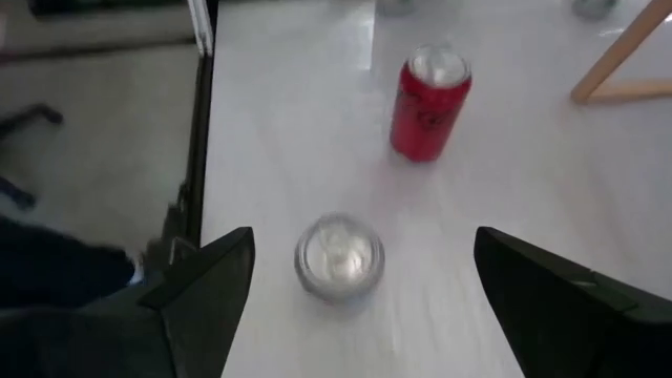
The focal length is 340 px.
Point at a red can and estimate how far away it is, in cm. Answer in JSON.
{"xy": [435, 77], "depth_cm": 29.4}
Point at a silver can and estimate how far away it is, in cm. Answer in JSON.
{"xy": [339, 255], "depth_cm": 23.7}
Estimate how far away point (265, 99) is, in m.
0.450
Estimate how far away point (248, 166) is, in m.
0.406
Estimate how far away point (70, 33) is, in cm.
169.3
